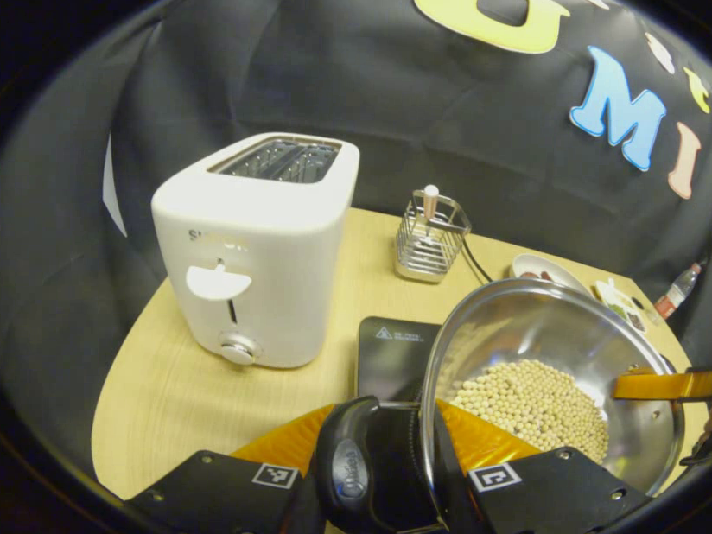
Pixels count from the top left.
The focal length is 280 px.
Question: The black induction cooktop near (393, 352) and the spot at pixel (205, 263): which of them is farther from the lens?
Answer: black induction cooktop near (393, 352)

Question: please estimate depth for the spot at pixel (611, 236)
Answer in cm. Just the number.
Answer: 56.2

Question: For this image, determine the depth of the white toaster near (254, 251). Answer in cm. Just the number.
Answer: 14.8

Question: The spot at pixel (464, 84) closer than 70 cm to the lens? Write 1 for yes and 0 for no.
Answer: 1

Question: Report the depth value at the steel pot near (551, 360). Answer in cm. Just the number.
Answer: 21.6

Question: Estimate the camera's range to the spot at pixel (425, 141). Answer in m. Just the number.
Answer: 0.449

